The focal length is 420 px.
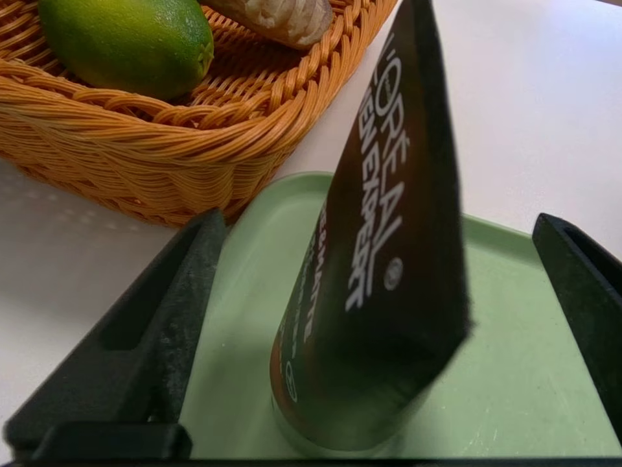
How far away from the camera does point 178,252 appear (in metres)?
0.101

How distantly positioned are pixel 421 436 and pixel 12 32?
0.263 metres

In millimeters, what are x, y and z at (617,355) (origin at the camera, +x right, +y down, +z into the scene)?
(63, 25, 80)

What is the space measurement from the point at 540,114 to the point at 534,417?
21.5 cm

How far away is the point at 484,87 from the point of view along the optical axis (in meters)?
0.298

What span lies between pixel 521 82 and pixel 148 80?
10.30 inches

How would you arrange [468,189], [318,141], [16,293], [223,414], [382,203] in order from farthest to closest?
[318,141]
[468,189]
[16,293]
[223,414]
[382,203]

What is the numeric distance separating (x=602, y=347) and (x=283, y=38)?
0.759 ft

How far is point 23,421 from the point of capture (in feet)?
0.215

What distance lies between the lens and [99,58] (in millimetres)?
200

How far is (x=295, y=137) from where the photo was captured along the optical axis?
11.9 centimetres

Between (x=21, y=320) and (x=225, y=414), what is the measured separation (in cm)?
9.1

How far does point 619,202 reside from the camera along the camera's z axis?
227 mm

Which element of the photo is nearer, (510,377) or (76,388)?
(76,388)

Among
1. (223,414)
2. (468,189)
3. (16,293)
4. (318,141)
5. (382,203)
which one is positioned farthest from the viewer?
(318,141)

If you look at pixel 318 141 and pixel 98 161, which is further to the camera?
pixel 318 141

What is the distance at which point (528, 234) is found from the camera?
19.7 cm

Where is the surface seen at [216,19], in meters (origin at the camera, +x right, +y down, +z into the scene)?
(-0.066, -0.151, 0.301)

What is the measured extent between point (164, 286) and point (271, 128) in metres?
0.052

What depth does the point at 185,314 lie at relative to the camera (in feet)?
0.304

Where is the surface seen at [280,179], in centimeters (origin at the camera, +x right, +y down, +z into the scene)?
(-1.4, -2.6, 20.8)

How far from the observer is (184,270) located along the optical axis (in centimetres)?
9.4

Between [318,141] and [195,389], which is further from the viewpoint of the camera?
[318,141]
